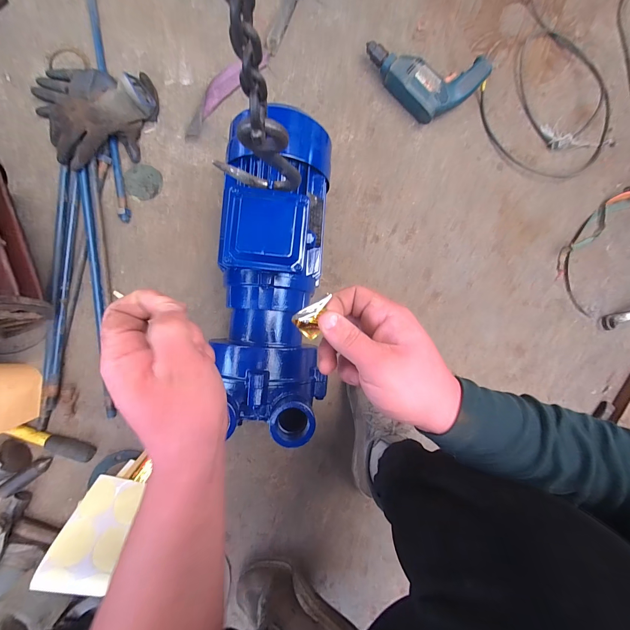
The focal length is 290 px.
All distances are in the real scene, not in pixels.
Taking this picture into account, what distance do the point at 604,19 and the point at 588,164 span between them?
0.381 m

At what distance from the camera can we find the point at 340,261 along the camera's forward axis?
65.1 centimetres

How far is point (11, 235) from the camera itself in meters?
0.466

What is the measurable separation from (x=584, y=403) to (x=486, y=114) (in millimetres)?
734

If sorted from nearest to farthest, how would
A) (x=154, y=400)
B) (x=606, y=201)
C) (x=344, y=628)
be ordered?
1. (x=154, y=400)
2. (x=344, y=628)
3. (x=606, y=201)

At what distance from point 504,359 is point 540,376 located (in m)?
0.100

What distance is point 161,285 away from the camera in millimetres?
612

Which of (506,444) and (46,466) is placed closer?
(506,444)

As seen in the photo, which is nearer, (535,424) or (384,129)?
(535,424)

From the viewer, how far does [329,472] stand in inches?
25.18

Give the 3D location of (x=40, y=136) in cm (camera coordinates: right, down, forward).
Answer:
(-55.7, -36.1, 59.1)

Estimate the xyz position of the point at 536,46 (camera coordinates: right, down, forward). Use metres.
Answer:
(0.537, -0.652, 0.707)

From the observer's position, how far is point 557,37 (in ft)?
2.330

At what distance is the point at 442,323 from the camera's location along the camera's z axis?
2.205 feet

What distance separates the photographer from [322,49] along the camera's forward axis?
26.02 inches

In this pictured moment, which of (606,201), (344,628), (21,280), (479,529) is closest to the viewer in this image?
(479,529)

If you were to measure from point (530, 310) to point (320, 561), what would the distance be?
2.422 ft

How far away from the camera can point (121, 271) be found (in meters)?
0.600

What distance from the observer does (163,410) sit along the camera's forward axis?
0.195 metres

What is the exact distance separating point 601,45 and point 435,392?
3.585 ft

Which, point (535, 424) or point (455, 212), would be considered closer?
point (535, 424)

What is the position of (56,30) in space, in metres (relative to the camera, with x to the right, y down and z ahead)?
(-0.543, -0.598, 0.614)

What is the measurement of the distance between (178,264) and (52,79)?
452 mm
